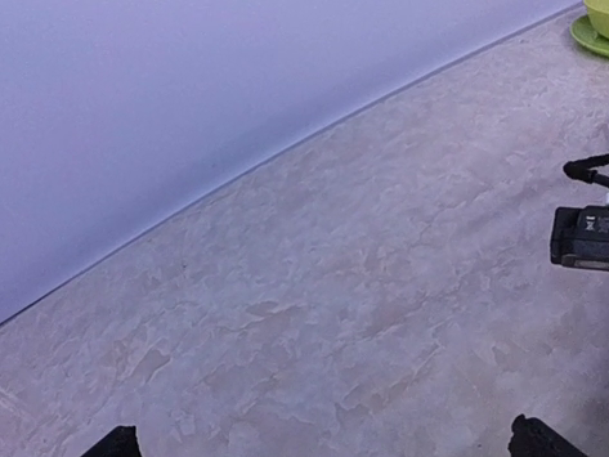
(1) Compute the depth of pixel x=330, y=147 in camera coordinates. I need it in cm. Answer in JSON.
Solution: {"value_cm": 50.6}
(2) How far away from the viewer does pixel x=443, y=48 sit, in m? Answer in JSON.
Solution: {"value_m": 0.576}
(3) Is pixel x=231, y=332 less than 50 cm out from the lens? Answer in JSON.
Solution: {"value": true}
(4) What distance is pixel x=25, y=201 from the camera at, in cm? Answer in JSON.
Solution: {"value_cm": 47.3}
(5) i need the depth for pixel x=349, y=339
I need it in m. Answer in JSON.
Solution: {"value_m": 0.321}
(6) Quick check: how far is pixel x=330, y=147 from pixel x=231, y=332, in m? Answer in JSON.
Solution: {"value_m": 0.243}
